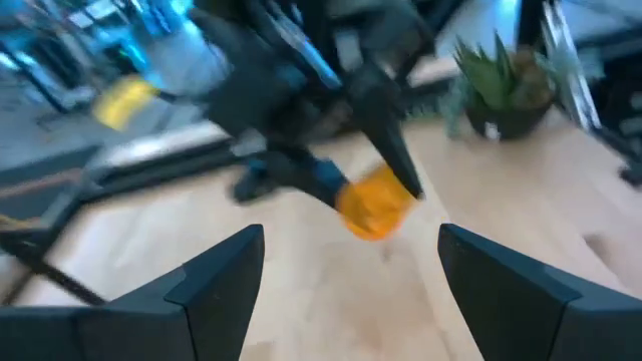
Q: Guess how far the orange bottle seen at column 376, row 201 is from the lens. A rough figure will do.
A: Seen from the camera, the orange bottle seen at column 376, row 201 lies at a depth of 0.2 metres.
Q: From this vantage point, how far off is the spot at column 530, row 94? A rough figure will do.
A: In camera coordinates, the spot at column 530, row 94 has a depth of 0.3 metres.
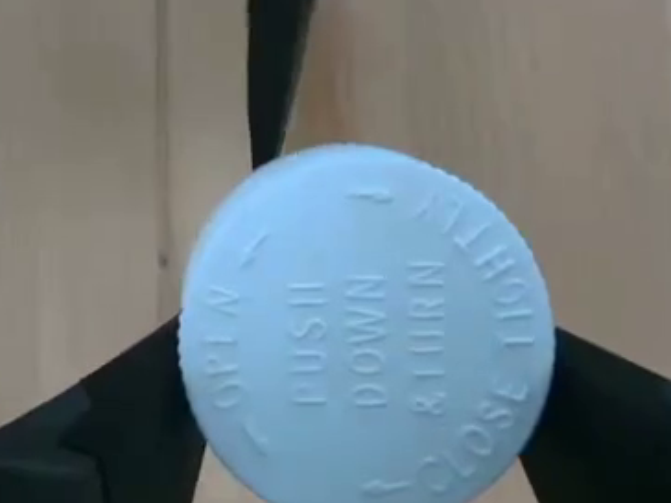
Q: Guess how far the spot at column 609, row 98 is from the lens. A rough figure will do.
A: Seen from the camera, the spot at column 609, row 98 lies at a depth of 0.2 metres.
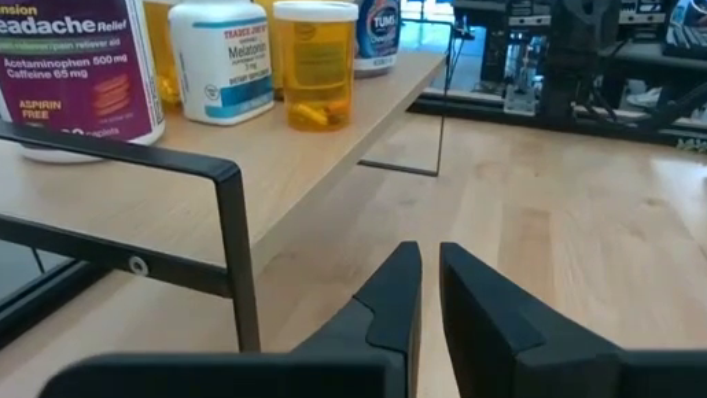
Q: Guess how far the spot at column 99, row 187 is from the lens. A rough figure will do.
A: Seen from the camera, the spot at column 99, row 187 lies at a depth of 0.2 metres.
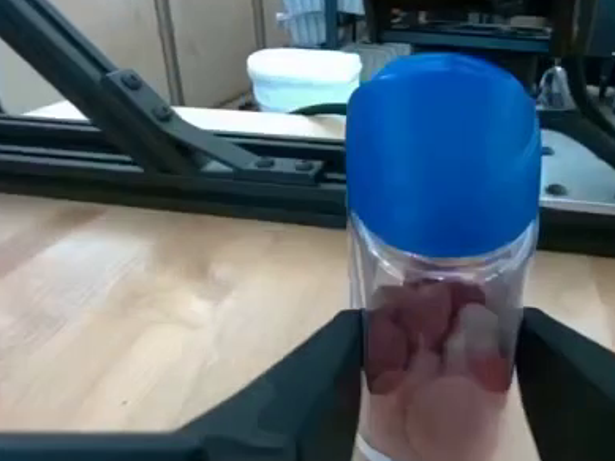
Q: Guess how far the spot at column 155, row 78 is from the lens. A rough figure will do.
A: Seen from the camera, the spot at column 155, row 78 lies at a depth of 2.6 metres.
